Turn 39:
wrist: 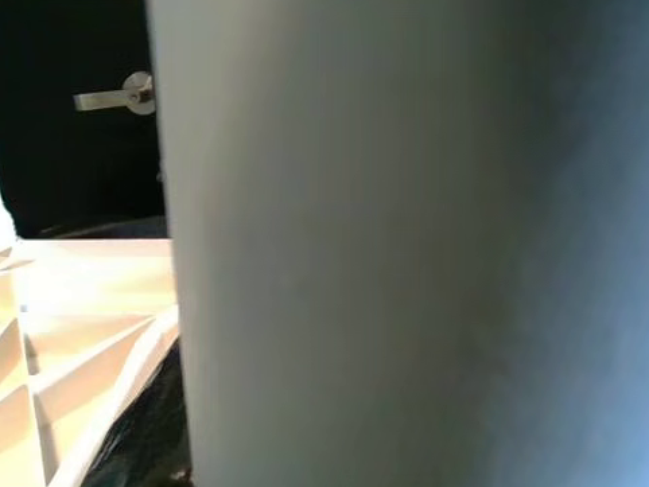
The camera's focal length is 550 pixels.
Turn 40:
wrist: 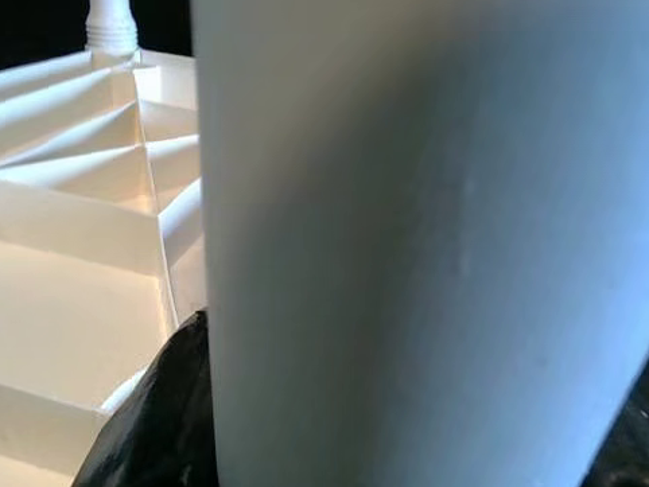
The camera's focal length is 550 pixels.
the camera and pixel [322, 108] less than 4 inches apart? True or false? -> true
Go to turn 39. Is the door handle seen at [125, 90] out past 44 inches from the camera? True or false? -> false
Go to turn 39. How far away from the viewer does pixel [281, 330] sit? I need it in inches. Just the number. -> 2.2
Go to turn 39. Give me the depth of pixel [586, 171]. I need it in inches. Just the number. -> 1.9
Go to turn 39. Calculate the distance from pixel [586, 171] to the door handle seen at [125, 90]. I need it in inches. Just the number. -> 29.7
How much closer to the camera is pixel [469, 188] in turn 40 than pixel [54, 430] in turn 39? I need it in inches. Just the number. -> 9.8
